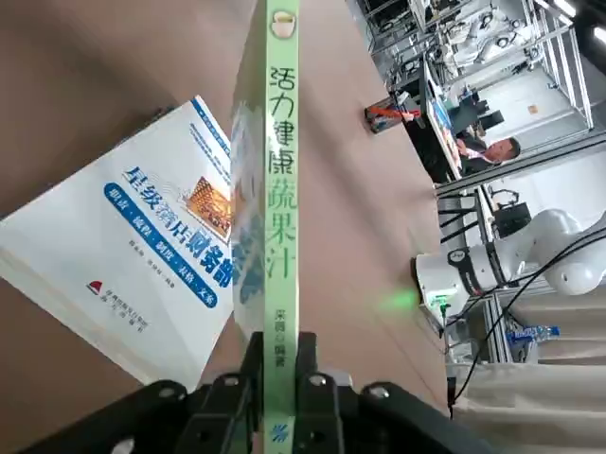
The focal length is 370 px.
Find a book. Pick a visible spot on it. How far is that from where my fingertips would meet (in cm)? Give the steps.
Where the fingertips would meet: pixel (285, 351), depth ≈ 15.6 cm
Book: pixel (120, 251), depth ≈ 26.9 cm
Ahead = object depth − fingertip depth = 26.9 − 15.6 = 11.3 cm
Right of the fingertips ≈ -12.7 cm
Down from the fingertips ≈ -3.7 cm
Straight-line distance = √(ahead² + right² + down²) = √(11.3² + (-12.7)² + (-3.7)²) = 17.4 cm
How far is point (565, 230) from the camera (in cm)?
82.6
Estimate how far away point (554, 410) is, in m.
1.27
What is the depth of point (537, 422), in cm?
126.0
